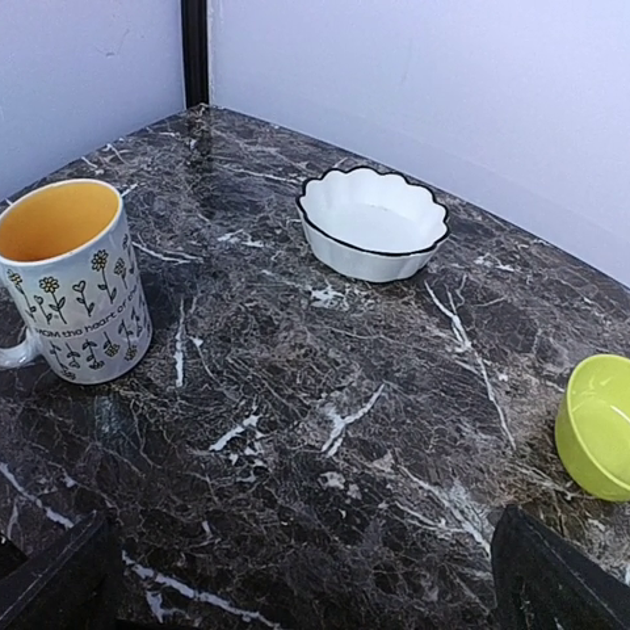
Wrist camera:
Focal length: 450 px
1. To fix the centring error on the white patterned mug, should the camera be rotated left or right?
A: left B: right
A
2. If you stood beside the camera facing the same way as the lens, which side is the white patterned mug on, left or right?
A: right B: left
B
